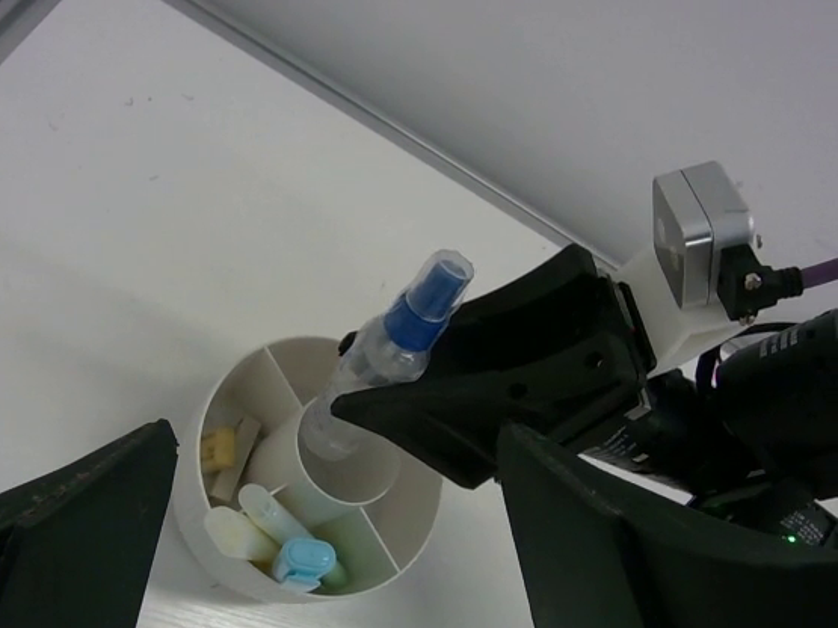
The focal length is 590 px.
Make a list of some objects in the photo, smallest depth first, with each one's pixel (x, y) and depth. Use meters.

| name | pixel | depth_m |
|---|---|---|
| white plastic tube | [236, 536] | 0.277 |
| white plastic tube | [255, 501] | 0.281 |
| white round divided organizer | [378, 507] | 0.373 |

